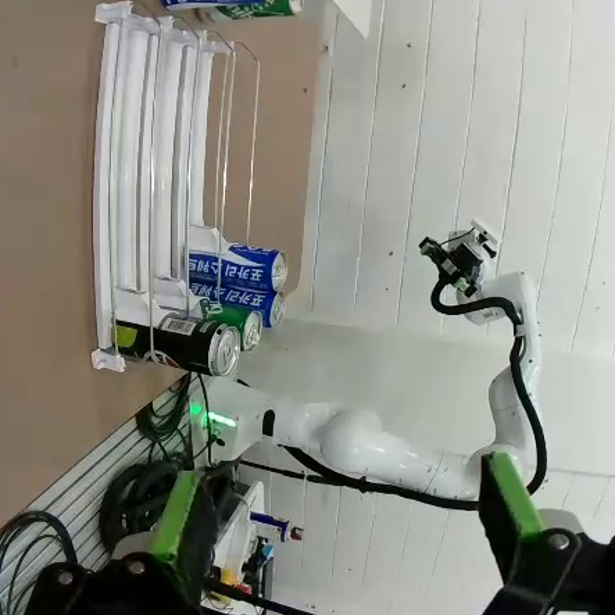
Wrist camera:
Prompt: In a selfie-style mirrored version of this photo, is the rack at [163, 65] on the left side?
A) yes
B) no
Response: B) no

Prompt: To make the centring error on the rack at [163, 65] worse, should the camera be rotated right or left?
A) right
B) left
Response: A) right

